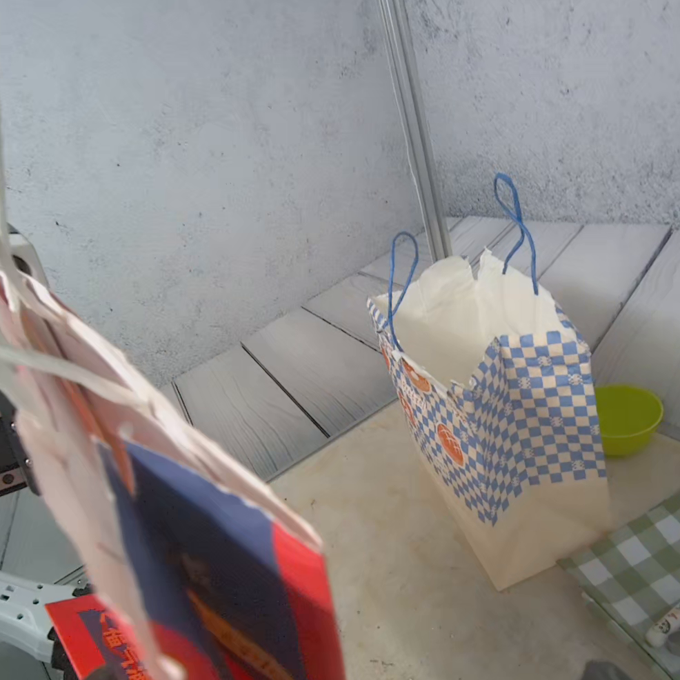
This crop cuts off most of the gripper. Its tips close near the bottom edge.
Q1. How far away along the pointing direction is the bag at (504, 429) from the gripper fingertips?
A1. Estimated 0.341 m.

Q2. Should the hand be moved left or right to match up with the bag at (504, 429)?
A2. Pretty sure it's right.

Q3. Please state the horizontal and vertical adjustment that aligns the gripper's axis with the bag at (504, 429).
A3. Move 0.143 m to the right and 0.134 m down.

